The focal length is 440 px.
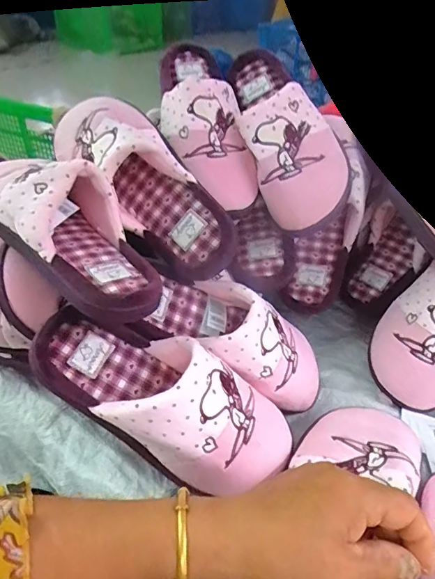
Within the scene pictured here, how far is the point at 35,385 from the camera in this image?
18.49 inches

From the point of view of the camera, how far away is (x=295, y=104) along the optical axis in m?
0.470

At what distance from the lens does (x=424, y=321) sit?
45.6 centimetres

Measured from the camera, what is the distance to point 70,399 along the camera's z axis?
35.7 cm

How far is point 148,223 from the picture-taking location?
0.449m

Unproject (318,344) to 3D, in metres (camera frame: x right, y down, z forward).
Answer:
(0.126, 0.068, 0.551)

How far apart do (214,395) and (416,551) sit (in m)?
0.168

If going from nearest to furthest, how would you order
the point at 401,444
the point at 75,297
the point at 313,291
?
1. the point at 75,297
2. the point at 401,444
3. the point at 313,291

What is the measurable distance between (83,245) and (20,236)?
0.164 feet

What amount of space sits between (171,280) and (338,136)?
9.99 inches

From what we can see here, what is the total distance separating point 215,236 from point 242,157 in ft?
0.363

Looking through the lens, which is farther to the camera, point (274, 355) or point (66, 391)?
point (274, 355)

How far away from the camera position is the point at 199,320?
0.439 metres

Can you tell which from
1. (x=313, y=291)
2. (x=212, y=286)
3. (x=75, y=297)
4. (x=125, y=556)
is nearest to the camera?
(x=125, y=556)

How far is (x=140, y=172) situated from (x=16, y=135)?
99.0 cm

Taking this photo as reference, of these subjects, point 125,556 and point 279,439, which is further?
point 279,439

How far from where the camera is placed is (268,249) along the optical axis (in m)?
0.510

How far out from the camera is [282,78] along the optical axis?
518 millimetres

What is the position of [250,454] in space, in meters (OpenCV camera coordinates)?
(0.028, 0.138, 0.371)

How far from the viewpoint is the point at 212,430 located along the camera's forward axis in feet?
1.151

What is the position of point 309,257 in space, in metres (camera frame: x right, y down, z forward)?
(0.111, -0.038, 0.530)

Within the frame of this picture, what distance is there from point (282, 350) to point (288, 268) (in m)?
0.105
